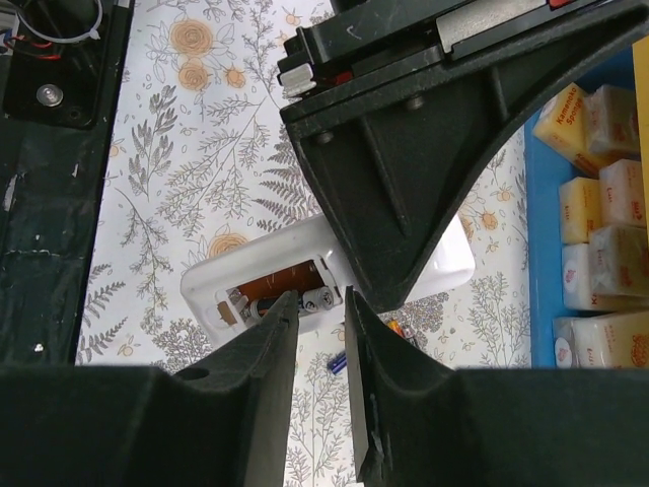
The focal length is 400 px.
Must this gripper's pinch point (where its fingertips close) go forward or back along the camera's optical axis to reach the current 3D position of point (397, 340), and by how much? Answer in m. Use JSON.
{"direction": "back", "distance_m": 0.053}

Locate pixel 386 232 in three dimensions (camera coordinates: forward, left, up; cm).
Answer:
(14.3, -2.2, 0.5)

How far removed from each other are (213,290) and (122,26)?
1.067 feet

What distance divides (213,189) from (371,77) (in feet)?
0.922

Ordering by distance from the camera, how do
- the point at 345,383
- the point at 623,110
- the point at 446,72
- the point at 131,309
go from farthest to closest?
the point at 623,110 > the point at 345,383 > the point at 131,309 > the point at 446,72

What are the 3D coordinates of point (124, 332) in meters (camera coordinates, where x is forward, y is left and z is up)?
(0.330, 0.168, -0.070)

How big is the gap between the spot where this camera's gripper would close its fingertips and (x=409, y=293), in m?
0.034

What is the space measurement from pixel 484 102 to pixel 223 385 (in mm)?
107

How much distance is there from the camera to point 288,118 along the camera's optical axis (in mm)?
119

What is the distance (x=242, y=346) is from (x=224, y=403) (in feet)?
0.152

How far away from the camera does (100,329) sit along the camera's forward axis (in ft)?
1.072

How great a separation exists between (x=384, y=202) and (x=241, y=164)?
26.6 cm

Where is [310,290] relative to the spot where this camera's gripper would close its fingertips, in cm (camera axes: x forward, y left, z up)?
(2.3, 0.5, 0.1)

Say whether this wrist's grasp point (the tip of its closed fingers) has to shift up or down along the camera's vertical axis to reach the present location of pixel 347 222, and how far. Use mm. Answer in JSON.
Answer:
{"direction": "up", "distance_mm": 28}

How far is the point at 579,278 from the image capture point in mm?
410

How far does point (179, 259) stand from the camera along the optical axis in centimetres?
35.0

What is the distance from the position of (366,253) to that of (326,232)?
0.022m

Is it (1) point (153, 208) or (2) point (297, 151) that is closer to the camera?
(2) point (297, 151)

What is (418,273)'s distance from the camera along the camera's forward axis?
14.7 cm

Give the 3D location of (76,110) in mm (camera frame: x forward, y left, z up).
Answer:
(346, 218, 121)

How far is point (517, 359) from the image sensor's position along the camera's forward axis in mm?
417

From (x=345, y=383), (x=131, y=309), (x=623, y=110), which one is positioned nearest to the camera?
(x=131, y=309)

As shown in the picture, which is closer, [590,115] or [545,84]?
[545,84]

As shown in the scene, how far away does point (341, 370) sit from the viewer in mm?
369

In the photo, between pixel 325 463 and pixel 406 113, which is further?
pixel 325 463

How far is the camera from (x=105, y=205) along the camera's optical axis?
341 millimetres

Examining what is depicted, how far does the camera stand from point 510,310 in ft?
1.391
